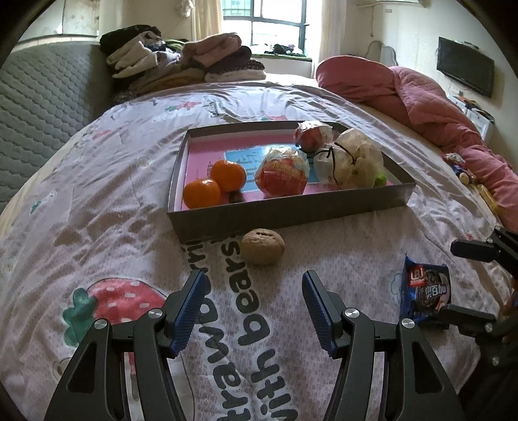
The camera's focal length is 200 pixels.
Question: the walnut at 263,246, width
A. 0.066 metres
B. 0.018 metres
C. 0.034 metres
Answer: C. 0.034 metres

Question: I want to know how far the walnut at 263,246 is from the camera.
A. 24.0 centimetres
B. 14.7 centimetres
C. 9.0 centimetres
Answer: B. 14.7 centimetres

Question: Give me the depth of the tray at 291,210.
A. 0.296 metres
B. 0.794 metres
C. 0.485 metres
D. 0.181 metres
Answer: D. 0.181 metres

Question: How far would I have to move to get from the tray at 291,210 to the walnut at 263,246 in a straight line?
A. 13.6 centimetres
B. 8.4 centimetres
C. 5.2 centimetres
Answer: C. 5.2 centimetres

